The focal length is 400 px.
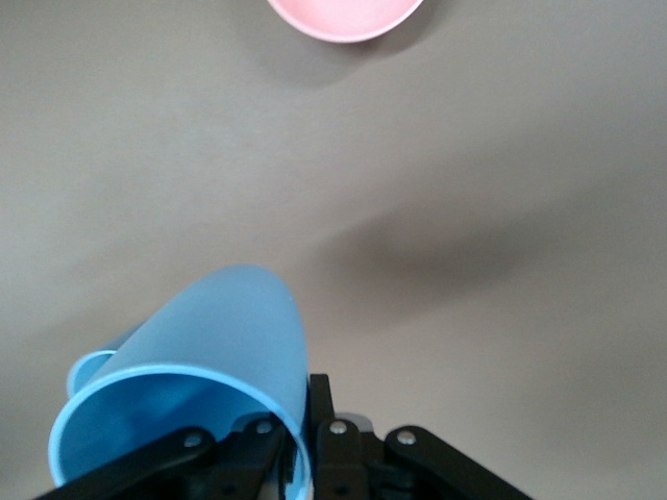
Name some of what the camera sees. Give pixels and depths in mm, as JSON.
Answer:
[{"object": "cup", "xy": [198, 354], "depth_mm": 112}]

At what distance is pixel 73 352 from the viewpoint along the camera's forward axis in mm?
428

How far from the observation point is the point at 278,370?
0.12m

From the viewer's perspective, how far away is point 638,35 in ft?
1.05

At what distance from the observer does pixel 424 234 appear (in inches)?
14.65

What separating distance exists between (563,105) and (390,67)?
149 millimetres

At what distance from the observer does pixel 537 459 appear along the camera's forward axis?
425mm

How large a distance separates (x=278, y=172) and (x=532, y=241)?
0.24 metres

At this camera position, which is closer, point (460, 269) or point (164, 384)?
point (164, 384)

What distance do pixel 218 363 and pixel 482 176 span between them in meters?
0.31

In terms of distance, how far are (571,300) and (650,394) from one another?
0.438 ft

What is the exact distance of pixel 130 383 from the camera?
0.508 ft

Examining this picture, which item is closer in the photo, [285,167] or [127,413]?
[127,413]

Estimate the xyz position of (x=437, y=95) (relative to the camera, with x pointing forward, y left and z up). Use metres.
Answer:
(0.341, -0.086, 0.133)

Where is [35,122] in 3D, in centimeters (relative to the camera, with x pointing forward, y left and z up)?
(36.7, 27.6, 11.9)

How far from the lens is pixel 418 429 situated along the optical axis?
11.5 cm

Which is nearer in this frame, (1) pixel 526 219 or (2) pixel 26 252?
(1) pixel 526 219

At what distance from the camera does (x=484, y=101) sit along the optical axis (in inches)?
13.40
